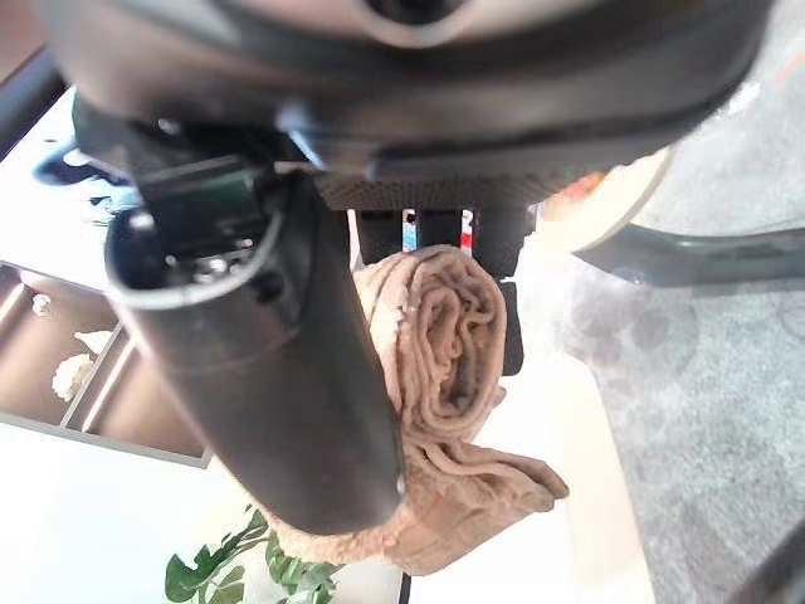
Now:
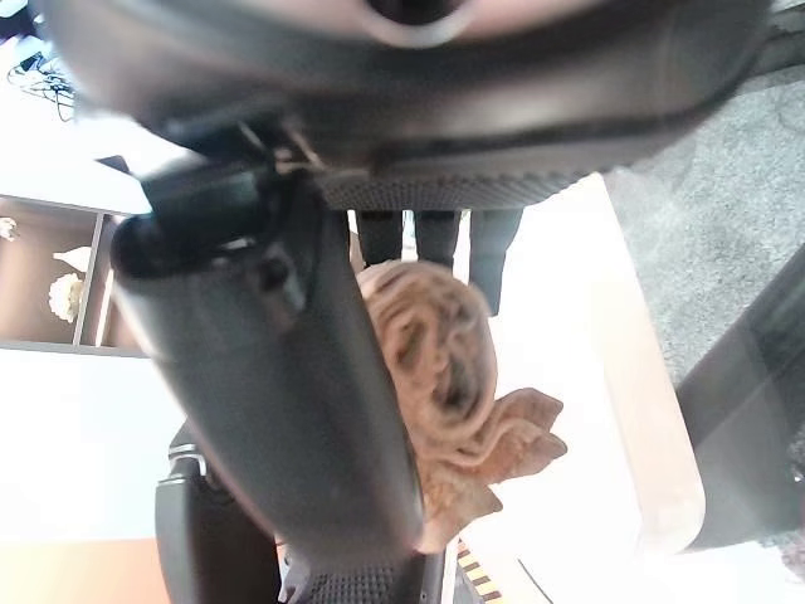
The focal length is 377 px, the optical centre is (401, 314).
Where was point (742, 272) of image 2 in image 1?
[756, 475]
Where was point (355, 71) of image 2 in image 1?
on the gripper
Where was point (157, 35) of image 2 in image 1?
on the gripper
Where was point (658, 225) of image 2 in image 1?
[665, 405]
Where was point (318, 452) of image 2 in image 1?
moved
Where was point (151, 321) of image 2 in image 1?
on the gripper
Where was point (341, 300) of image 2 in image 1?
on the gripper
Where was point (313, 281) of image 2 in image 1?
on the gripper
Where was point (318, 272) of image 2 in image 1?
on the gripper
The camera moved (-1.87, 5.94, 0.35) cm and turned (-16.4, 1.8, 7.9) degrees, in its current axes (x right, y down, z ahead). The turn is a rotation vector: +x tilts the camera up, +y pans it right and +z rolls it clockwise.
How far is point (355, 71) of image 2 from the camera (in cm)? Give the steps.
In image 1: it moves with the camera, so can't triangulate
Depth by eye ~ 4.6 cm
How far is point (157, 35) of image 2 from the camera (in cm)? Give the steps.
In image 1: it moves with the camera, so can't triangulate
Depth by eye ~ 4.2 cm
